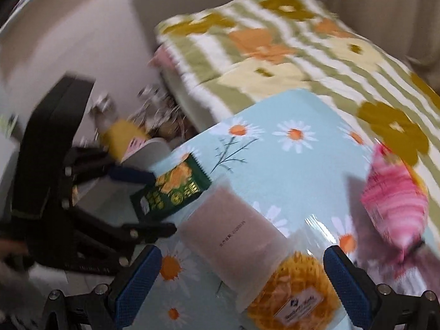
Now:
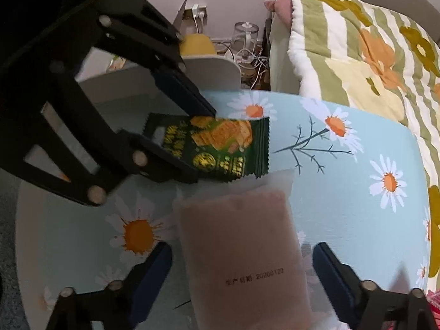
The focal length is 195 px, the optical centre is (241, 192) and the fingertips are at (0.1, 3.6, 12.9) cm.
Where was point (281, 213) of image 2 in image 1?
[229, 197]
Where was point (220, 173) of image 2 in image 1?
[187, 197]
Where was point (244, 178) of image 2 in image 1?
[202, 195]
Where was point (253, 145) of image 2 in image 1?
[194, 172]
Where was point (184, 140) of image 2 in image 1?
[159, 195]
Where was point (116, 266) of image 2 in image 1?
[168, 297]
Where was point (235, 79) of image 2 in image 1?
[163, 149]
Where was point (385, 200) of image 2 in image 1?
[299, 147]
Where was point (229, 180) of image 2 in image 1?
[194, 199]
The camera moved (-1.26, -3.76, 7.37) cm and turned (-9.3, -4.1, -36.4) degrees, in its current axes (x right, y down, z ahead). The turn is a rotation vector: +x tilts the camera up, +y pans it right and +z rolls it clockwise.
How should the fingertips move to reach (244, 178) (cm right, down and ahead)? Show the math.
Match in image 1: (202, 195)
Lens distortion: small
With the camera's turn undone = (202, 195) rotated by (9.3, 4.1, 36.4) degrees = (230, 146)
Shift in y = 146 - 178 = -32 px
Pixels from centre = 146 - 192 = -46 px
Depth = (focal length × move down - pixels from centre × move ahead) / shift = (195 × (-3.76) - (-46) × 7.37) / (-32) = (-733.2 - (-339.02)) / (-32) = -394.18 / (-32) = 12.3 cm
Right of the camera = (x - centre x) × depth / focal length = (244 - 241) × 12.3 / 195 = 0.2 cm
Down from the camera = (y - centre y) × depth / focal length = (178 - 192) × 12.3 / 195 = -0.9 cm
Offset = (right, down, depth) - fingertips = (0.2, -0.9, 12.3) - (0.1, 3.6, 12.9) = (0.1, -4.5, -0.6) cm
Between the fingers? no
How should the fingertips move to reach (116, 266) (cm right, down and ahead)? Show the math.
Match in image 1: (168, 297)
Lens distortion: too large to triangulate
Depth by eye ≈ 11.6 cm
Right of the camera ≈ -9.4 cm
Down from the camera ≈ 5.5 cm
Offset = (right, down, depth) - fingertips = (-9.4, 5.5, 11.6) - (0.1, 3.6, 12.9) = (-9.5, 1.9, -1.3) cm
Between the fingers? no
